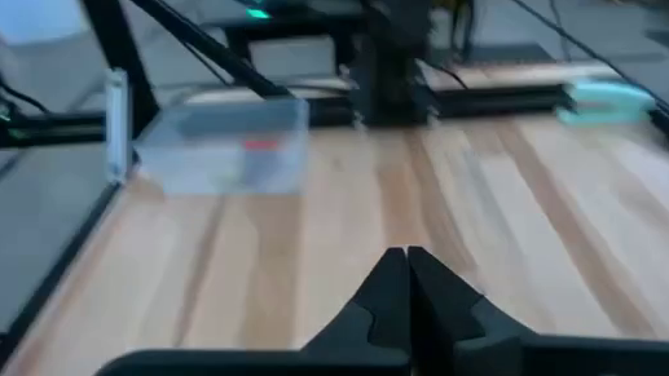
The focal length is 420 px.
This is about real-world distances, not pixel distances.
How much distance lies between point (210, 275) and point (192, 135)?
24.2 cm

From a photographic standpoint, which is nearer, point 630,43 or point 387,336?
point 387,336

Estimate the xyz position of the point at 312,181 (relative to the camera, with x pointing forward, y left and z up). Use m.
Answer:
(0.527, 0.026, 0.008)

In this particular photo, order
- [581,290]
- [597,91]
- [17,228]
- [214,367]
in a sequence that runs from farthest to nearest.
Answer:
[597,91] > [17,228] > [581,290] > [214,367]

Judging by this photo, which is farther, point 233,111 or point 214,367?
point 233,111

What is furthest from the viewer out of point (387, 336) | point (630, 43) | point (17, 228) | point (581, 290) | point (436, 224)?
point (630, 43)

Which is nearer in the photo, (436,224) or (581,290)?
(581,290)

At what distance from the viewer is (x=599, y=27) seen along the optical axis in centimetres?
311.9

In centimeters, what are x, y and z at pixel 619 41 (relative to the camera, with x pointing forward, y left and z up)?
(287.5, -201.5, 103.6)

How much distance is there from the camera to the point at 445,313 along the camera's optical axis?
6.8 centimetres

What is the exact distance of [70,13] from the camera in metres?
3.55

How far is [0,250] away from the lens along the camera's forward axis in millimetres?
467

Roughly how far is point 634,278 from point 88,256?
0.54m

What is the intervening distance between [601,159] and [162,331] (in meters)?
0.53

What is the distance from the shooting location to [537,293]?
36.3 centimetres

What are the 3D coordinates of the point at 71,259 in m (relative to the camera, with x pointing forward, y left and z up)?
(0.449, 0.273, -0.074)

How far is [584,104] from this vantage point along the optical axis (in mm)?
575

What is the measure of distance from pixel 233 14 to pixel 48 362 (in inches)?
29.46

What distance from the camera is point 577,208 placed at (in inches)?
17.56

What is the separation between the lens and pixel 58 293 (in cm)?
41.4

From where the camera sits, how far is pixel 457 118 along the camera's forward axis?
624 millimetres

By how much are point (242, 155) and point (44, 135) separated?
0.37 metres

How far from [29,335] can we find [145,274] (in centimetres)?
10.3
